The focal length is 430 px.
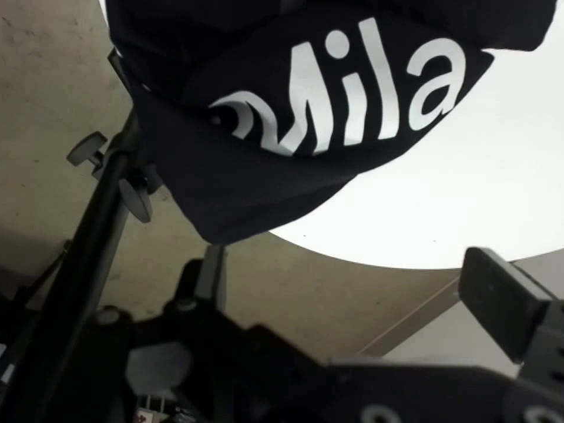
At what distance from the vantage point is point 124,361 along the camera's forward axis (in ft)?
0.305

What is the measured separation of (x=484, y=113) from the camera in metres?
0.520

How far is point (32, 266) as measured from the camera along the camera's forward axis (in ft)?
5.432

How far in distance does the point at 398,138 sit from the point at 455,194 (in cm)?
40.6

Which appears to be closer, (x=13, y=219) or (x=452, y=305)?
(x=13, y=219)

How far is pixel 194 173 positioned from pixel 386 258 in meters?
0.503

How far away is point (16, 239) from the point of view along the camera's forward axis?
1.557m

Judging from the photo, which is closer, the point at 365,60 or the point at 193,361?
the point at 193,361

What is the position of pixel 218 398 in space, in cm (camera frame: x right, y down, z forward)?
(-1.5, 4.3, 9.9)

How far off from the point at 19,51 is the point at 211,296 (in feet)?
4.232

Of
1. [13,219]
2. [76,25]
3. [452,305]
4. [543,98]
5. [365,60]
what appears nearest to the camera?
[365,60]

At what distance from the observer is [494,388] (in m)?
0.088

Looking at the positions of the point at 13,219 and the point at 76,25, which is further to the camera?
the point at 13,219

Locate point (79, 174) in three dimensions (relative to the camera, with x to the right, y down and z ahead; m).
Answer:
(-0.668, -0.123, 1.393)

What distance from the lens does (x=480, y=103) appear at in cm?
51.3

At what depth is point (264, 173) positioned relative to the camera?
0.214m

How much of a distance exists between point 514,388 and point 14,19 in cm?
132.7

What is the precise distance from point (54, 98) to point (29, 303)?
93.0 centimetres

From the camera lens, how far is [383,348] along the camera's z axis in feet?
7.010

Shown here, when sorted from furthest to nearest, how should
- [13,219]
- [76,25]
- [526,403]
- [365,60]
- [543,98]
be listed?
[13,219] → [76,25] → [543,98] → [365,60] → [526,403]

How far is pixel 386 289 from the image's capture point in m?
1.911

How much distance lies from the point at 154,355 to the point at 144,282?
180.8 centimetres

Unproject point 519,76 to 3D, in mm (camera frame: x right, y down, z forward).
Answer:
(263, -150, 494)
